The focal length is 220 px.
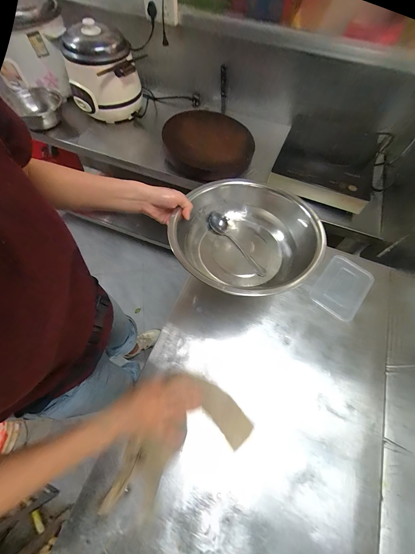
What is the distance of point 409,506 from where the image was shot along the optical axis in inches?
14.61

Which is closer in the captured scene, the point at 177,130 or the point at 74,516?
the point at 74,516

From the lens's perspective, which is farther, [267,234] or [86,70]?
[86,70]

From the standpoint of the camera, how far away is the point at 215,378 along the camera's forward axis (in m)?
0.465

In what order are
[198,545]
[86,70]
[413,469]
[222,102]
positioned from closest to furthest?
[198,545] < [413,469] < [86,70] < [222,102]

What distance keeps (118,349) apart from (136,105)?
997mm

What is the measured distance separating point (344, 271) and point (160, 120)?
3.467 feet

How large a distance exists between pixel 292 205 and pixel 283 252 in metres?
0.096

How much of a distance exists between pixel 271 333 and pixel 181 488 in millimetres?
336

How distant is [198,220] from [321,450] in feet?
1.690

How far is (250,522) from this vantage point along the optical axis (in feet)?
1.209

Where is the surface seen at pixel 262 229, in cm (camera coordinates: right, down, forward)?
(12.1, -10.3, 48.4)

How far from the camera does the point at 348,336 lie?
0.511 meters

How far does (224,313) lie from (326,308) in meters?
0.252

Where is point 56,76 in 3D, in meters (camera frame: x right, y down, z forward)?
(-0.604, -0.805, 0.922)

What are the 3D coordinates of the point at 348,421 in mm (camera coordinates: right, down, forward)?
(282, 289, 431)

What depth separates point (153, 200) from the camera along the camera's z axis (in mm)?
410

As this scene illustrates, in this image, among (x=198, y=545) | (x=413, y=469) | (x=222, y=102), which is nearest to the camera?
(x=198, y=545)

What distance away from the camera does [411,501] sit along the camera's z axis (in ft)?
1.226

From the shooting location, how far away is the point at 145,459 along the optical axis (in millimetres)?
380

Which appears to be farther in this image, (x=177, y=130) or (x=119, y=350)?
(x=177, y=130)

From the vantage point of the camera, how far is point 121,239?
60.43 inches

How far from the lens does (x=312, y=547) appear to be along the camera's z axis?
1.155 ft
